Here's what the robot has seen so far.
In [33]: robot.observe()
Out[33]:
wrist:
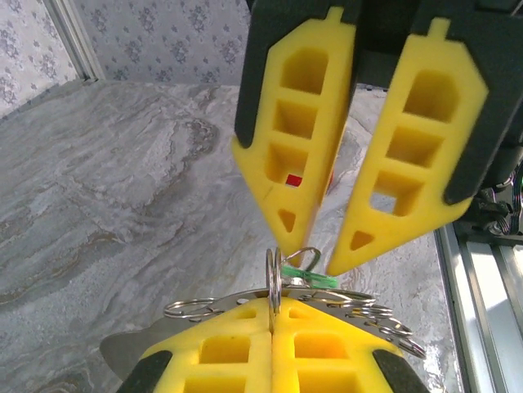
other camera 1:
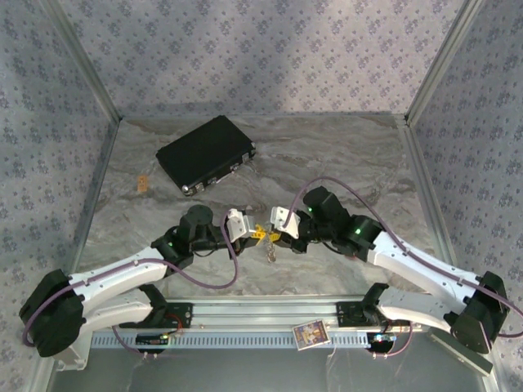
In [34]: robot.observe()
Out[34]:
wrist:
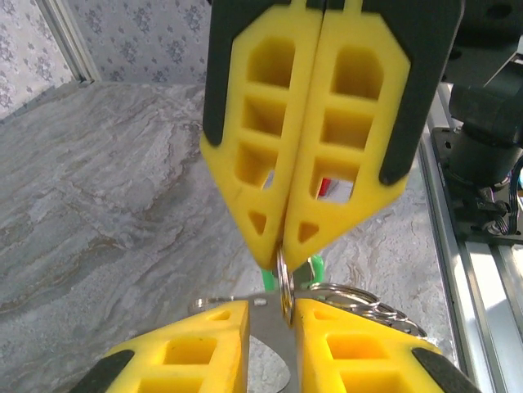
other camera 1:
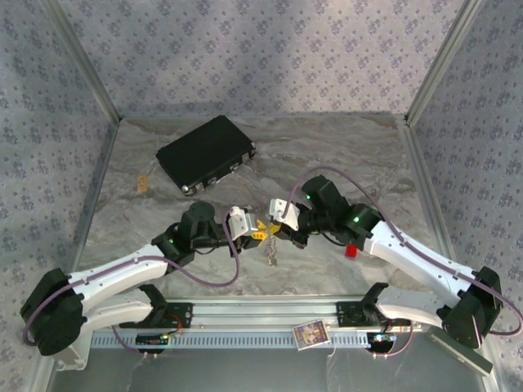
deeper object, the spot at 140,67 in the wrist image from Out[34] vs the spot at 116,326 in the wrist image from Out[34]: spot at 140,67 in the wrist image from Out[34]
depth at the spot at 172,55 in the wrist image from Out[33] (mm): 711
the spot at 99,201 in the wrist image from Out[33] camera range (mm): 402
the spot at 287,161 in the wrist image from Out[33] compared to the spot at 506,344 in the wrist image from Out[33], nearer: spot at 287,161 in the wrist image from Out[33]
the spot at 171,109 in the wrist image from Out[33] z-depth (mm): 566
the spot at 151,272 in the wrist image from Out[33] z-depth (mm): 318
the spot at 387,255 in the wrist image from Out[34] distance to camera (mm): 318
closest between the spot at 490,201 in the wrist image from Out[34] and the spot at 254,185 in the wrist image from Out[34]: spot at 254,185 in the wrist image from Out[34]
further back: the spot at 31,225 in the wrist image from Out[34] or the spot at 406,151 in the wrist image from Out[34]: spot at 31,225 in the wrist image from Out[34]
